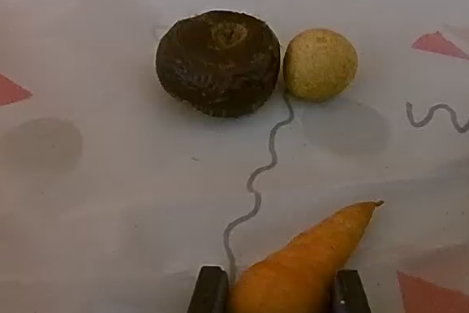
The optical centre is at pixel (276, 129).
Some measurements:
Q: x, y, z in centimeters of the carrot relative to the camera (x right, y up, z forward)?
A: [0.1, -3.2, 10.6]
